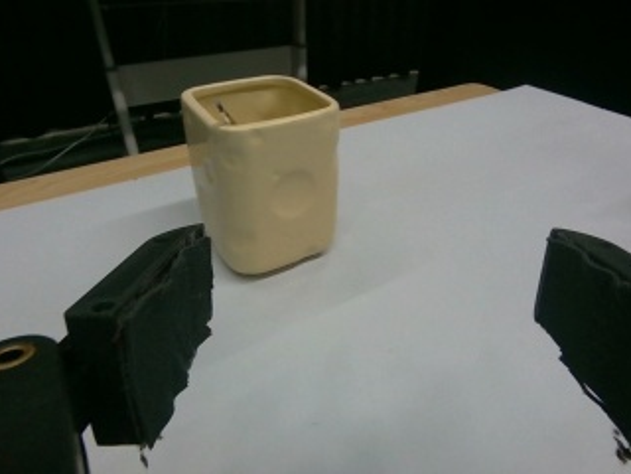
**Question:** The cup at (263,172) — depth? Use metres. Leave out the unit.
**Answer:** 0.249

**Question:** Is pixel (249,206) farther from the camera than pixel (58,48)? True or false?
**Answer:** false

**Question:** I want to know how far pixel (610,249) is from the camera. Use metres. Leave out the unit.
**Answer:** 0.083

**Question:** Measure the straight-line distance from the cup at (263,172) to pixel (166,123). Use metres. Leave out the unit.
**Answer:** 1.997

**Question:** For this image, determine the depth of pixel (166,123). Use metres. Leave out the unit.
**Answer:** 2.061

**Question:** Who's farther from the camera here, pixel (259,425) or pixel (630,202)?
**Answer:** pixel (630,202)

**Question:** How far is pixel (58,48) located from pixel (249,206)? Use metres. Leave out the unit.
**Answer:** 2.022

